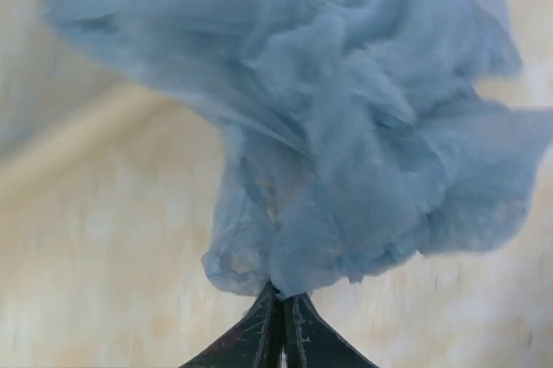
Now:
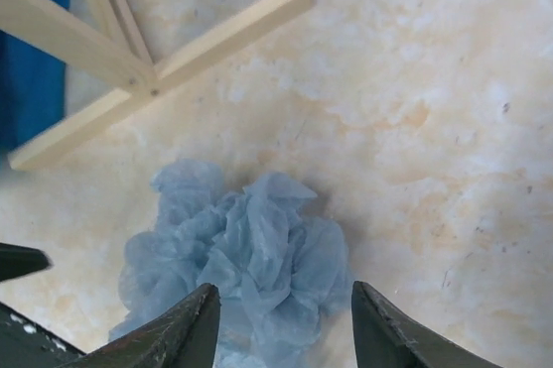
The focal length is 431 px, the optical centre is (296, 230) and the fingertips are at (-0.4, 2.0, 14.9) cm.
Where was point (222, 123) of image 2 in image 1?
[83, 275]
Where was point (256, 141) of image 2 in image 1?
[144, 297]
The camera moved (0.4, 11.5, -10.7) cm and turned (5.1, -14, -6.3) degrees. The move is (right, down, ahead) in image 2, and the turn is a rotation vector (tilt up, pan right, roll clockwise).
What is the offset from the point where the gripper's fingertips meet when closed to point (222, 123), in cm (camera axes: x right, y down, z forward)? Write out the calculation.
Same point in image 1: (83, 275)
Lens distortion: small
Corrected for the turn = (83, 275) rotated by (-5.1, 14, 6.3) degrees = (195, 292)
Parallax in y = 292 − 123 = 169 px
Pixels from centre = 292 − 230 = 62 px
Depth = (focal length × move down − pixels from centre × move ahead) / parallax = (431 × 11.5 − 62 × (-10.7)) / 169 = (4956.5 − (-663.4)) / 169 = 5619.9 / 169 = 33.3 cm
Right of the camera = (x − centre x) × depth / focal length = (222 − 296) × 33.3 / 431 = -5.7 cm
Down from the camera = (y − centre y) × depth / focal length = (123 − 230) × 33.3 / 431 = -8.3 cm
Offset = (right, down, depth) − fingertips = (-5.7, -8.3, 33.3) − (-0.4, 2.0, 14.9) = (-5.3, -10.3, 18.4) cm
Between the fingers? no
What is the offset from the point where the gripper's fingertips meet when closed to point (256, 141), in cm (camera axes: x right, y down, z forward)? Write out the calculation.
Same point in image 1: (144, 297)
Lens distortion: small
Corrected for the turn = (144, 297) rotated by (-5.1, 14, 6.3) degrees = (245, 321)
Parallax in y = 321 − 141 = 180 px
Pixels from centre = 321 − 230 = 91 px
Depth = (focal length × move down − pixels from centre × move ahead) / parallax = (431 × 11.5 − 91 × (-10.7)) / 180 = (4956.5 − (-973.7)) / 180 = 5930.2 / 180 = 32.9 cm
Right of the camera = (x − centre x) × depth / focal length = (256 − 296) × 32.9 / 431 = -3.1 cm
Down from the camera = (y − centre y) × depth / focal length = (141 − 230) × 32.9 / 431 = -6.8 cm
Offset = (right, down, depth) − fingertips = (-3.1, -6.8, 32.9) − (-0.4, 2.0, 14.9) = (-2.7, -8.8, 18.0) cm
Between the fingers? no
